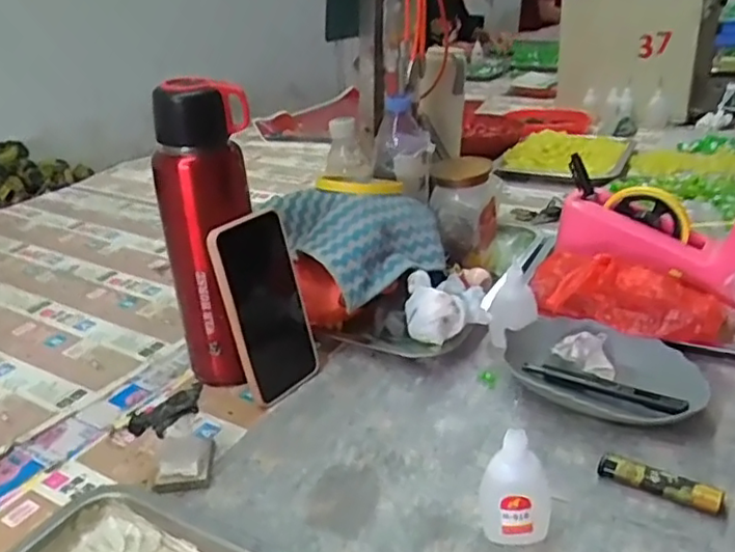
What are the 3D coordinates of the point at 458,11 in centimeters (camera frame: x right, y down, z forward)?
(32.9, -95.6, 237.5)

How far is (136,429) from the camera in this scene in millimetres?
481

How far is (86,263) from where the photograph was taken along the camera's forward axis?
0.865 meters

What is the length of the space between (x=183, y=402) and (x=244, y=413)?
9.2 centimetres

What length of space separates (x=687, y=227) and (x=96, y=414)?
595 millimetres

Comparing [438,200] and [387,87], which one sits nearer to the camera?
[438,200]

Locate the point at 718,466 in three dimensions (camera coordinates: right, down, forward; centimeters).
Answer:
(25.4, 13.8, 47.4)

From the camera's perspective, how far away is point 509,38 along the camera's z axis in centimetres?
223.6

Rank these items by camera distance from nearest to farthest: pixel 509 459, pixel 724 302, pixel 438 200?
pixel 509 459
pixel 724 302
pixel 438 200

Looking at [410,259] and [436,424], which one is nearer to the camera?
[436,424]

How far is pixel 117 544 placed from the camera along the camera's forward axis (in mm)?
440

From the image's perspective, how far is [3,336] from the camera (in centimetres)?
70.8

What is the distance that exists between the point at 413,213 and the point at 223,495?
343 millimetres

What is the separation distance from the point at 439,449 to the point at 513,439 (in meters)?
0.113

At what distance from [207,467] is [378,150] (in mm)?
462

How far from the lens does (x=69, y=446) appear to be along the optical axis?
1.771 ft

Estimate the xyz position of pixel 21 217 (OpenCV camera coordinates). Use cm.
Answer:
(-54.1, -9.2, 102.5)

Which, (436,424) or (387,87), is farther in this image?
(387,87)

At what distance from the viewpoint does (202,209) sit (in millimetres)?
539

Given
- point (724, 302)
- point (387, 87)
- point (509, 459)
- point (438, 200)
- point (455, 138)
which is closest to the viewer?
point (509, 459)

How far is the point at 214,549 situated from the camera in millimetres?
419

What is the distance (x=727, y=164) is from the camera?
1.134m

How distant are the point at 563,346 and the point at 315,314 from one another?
0.235 metres
